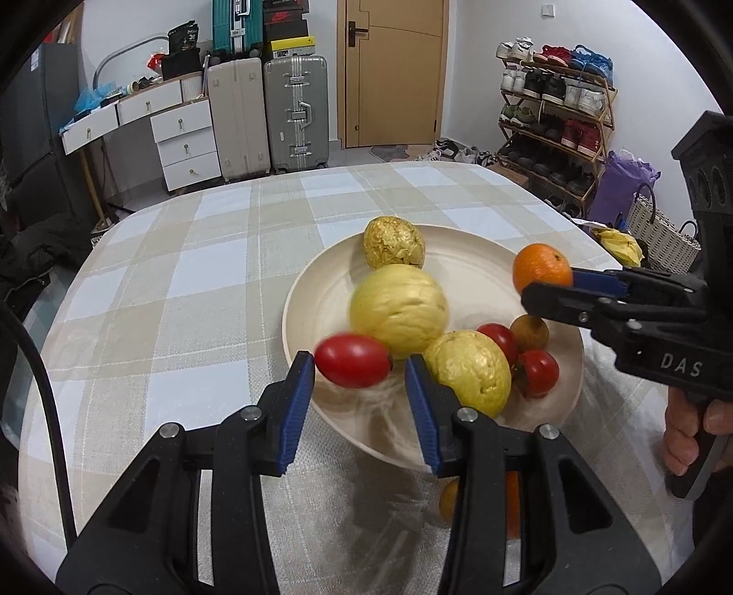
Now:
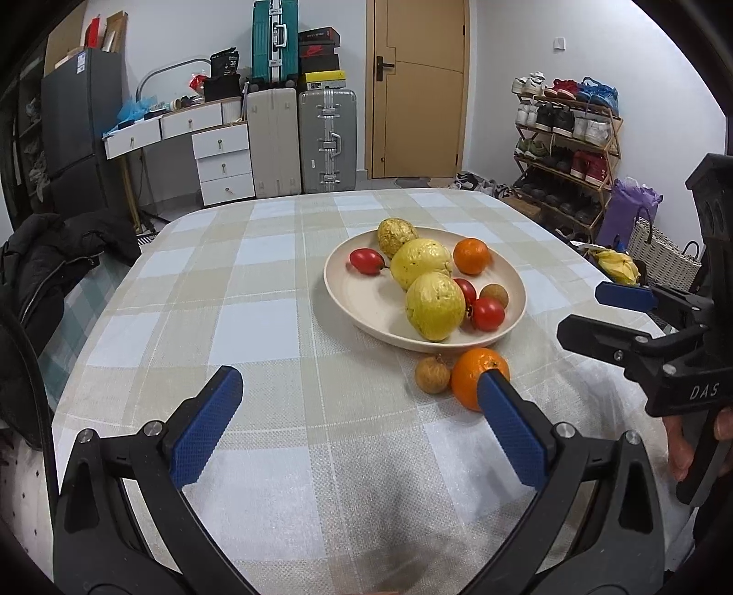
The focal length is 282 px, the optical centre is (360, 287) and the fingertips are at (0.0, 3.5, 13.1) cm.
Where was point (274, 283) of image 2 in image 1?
[220, 333]
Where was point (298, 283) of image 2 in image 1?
[251, 331]
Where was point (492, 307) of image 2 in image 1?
[543, 362]
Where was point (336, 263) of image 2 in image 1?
[305, 292]
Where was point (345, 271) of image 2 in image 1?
[317, 305]
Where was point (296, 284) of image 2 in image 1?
[247, 334]
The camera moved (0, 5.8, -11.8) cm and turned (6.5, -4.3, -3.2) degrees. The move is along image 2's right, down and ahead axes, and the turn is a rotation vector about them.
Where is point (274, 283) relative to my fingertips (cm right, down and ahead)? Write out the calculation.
Match in image 1: (220, 333)
Lens distortion: large, but it mostly cancels out here
Corrected for the turn = (220, 333) rotated by (-6.5, 4.3, 3.2) degrees = (239, 357)
Shift in y = 357 - 283 = 74 px
Pixels from centre = 357 - 287 = 70 px
Depth = (focal length * move down - pixels from centre * move ahead) / shift = (282 * 5.8 - 70 * (-11.8)) / 74 = (1635.6 - (-826)) / 74 = 2461.6 / 74 = 33.3 cm
Right of the camera ≈ -10.5 cm
Down from the camera ≈ -0.4 cm
Offset = (right, down, depth) - fingertips = (-10.5, -0.4, 33.3) - (0.0, 3.5, 13.1) = (-10.5, -3.9, 20.2) cm
Would closing now pinch that exact spot? no
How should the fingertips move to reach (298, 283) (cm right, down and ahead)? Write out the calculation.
Match in image 1: (251, 331)
Lens distortion: small
Corrected for the turn = (251, 331) rotated by (-6.5, 4.3, 3.2) degrees = (269, 357)
Shift in y = 357 - 283 = 74 px
Pixels from centre = 357 - 287 = 70 px
Depth = (focal length * move down - pixels from centre * move ahead) / shift = (282 * 5.8 - 70 * (-11.8)) / 74 = (1635.6 - (-826)) / 74 = 2461.6 / 74 = 33.3 cm
Right of the camera = (x - centre x) * depth / focal length = (298 - 360) * 33.3 / 282 = -7.3 cm
Down from the camera = (y - centre y) * depth / focal length = (283 - 287) * 33.3 / 282 = -0.5 cm
Offset = (right, down, depth) - fingertips = (-7.3, -0.5, 33.3) - (0.0, 3.5, 13.1) = (-7.3, -4.0, 20.2) cm
Would closing now pinch that exact spot? no
